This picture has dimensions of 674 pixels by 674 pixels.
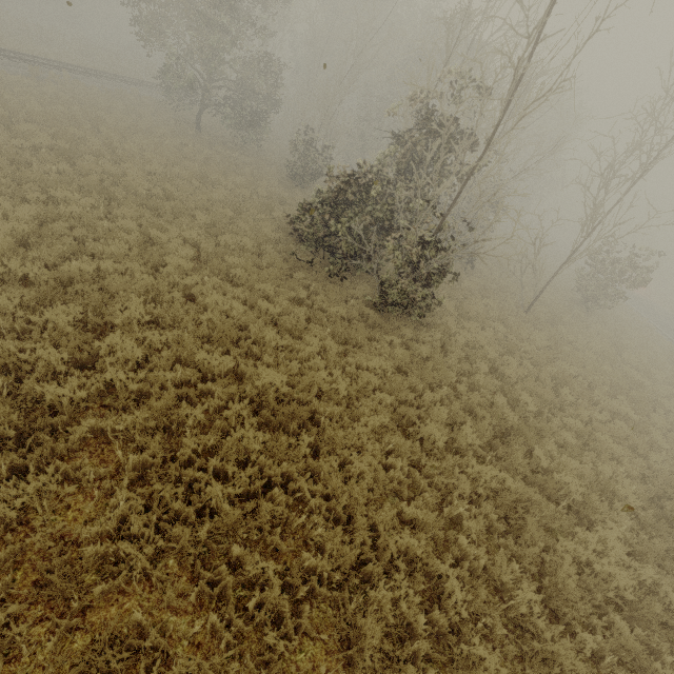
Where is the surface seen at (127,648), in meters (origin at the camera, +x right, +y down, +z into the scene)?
(-2.14, 3.19, 3.46)

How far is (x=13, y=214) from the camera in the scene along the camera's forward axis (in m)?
8.37

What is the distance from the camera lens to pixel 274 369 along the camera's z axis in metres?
7.02

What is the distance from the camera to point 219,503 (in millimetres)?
4539

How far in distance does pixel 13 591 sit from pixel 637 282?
1037 inches

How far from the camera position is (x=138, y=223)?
10.1 meters

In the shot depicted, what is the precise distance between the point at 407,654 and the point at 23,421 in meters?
5.74

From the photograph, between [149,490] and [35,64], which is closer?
[149,490]

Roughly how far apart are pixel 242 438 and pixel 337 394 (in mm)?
2274

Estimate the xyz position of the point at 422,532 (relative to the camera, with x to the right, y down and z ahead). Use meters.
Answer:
(1.32, 3.01, 5.19)

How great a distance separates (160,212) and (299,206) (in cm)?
472

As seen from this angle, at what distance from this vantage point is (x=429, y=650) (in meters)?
4.36

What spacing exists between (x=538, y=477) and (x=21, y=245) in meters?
12.8

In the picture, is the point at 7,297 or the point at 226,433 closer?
the point at 226,433

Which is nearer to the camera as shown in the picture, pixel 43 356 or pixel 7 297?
pixel 43 356

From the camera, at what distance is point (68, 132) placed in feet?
43.3

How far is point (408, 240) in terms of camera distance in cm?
934

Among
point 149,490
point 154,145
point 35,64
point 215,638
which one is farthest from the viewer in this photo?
point 35,64

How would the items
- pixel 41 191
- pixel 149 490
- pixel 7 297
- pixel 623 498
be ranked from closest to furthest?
pixel 149 490 → pixel 7 297 → pixel 623 498 → pixel 41 191

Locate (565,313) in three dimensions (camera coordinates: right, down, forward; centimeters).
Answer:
(1300, -135, 1922)

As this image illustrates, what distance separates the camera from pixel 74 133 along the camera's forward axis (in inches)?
535

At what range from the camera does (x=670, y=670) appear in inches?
187
